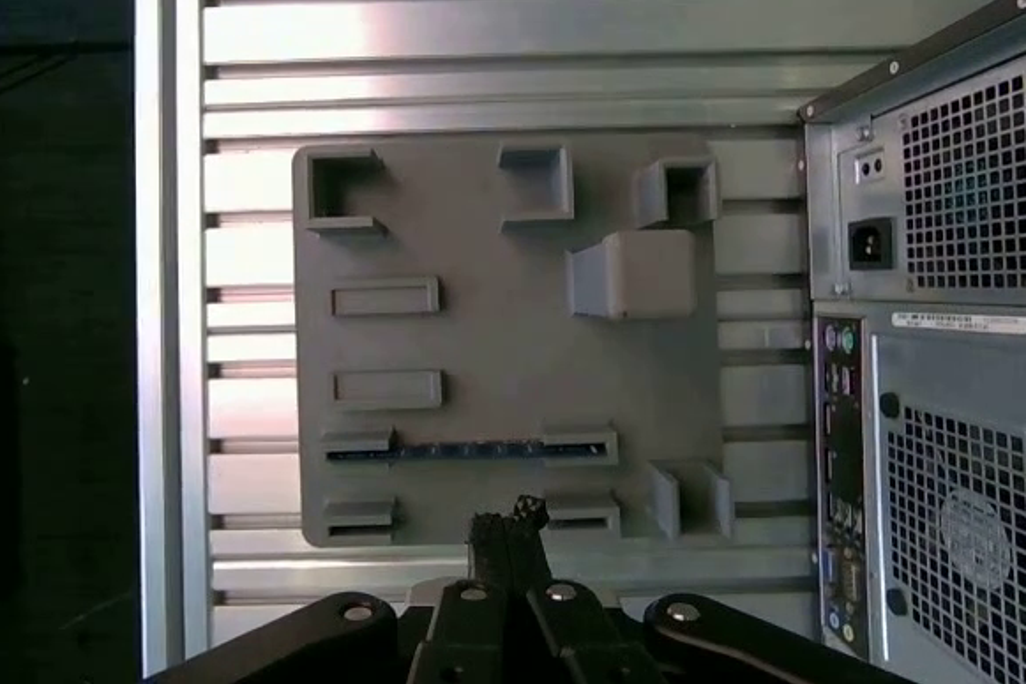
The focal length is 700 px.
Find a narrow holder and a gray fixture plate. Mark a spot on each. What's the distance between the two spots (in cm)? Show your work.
Narrow holder: at (678, 186), depth ≈ 35.0 cm
Gray fixture plate: at (422, 239), depth ≈ 36.3 cm
Offset across the image ≈ 13.1 cm
Depth offset = 36.3 - 35.0 = 1.3 cm
Straight-line distance = √(offset across the image² + depth offset²) = √(13.1² + 1.3²) = 13.2 cm
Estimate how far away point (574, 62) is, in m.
0.370
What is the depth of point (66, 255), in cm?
117.7
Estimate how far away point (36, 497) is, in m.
1.156
